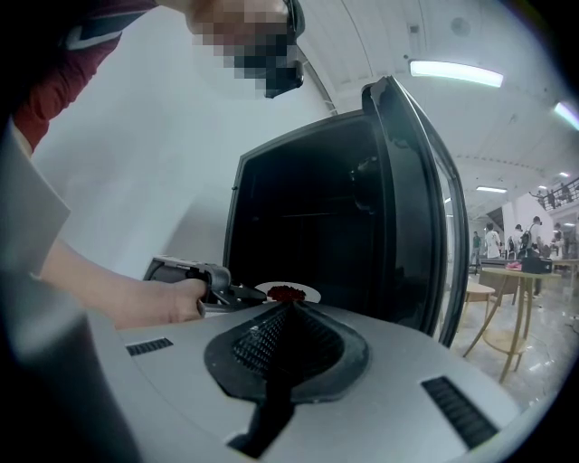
farther from camera: the point at <210, 252> or the point at <229, 108>?
The farther one is the point at <229, 108>.
Determine whether the point at <333, 131> is positioned farther from the camera than the point at <393, 143>.
yes
Along the viewing direction, how far away is the point at <251, 162>, in cm?
Estimated at 36.5 cm.
What's the z-distance of the point at <280, 168> from the camera, in cm?
Around 38.1 cm.
Using depth, how far is the point at <254, 165> from the point at <229, 108>, in cm?
Looks like 51.1 cm.
